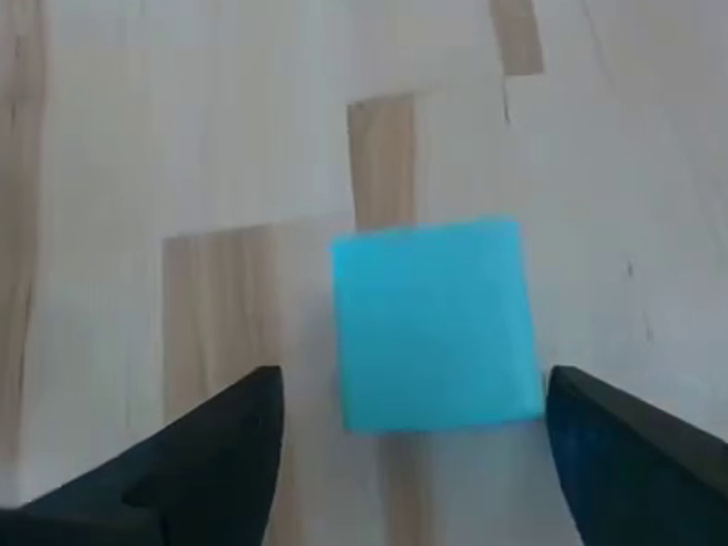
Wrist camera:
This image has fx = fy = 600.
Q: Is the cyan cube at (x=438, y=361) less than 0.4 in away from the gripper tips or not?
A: no
